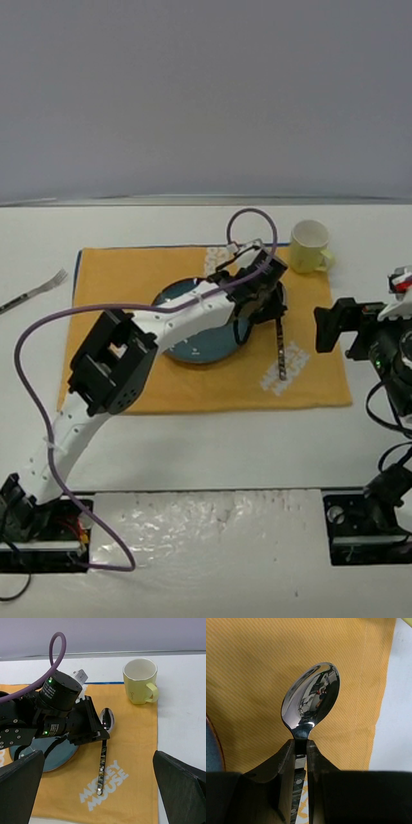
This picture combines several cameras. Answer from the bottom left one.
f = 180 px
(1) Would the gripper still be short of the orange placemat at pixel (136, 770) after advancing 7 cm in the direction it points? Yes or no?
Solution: yes
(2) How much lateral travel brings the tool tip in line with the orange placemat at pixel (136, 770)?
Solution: right by 3.6 in
